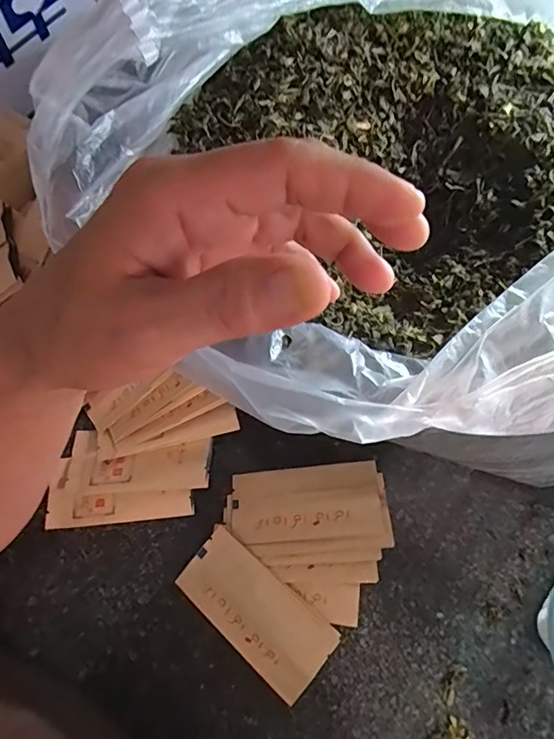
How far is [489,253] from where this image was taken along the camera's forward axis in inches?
10.99

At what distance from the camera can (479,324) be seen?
23.5 cm

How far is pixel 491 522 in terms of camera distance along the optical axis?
1.160 ft

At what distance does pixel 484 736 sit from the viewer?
30.1 centimetres

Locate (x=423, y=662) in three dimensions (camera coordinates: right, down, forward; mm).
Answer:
(100, 200, 317)

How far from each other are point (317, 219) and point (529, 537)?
306 mm

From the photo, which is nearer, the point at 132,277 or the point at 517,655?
the point at 132,277

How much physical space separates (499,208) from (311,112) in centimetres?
13.3

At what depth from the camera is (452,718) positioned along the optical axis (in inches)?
11.96

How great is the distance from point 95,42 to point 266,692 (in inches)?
15.75

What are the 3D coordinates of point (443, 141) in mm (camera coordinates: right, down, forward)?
(114, -156, 318)

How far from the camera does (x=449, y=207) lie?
0.31 metres

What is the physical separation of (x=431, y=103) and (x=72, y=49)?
225 mm

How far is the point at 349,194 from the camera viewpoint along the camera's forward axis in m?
0.14

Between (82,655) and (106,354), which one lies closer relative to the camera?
(106,354)

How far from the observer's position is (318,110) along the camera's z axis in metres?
0.30

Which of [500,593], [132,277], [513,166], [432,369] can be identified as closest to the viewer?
[132,277]

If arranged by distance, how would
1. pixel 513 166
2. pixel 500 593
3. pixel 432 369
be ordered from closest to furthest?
pixel 432 369 < pixel 513 166 < pixel 500 593

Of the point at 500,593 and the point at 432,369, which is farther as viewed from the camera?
the point at 500,593

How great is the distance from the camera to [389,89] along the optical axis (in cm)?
31.2

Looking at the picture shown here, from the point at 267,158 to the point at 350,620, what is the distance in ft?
0.99

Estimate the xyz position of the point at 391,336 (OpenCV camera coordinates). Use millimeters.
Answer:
(66, -19, 266)

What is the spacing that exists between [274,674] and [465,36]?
45.2 cm
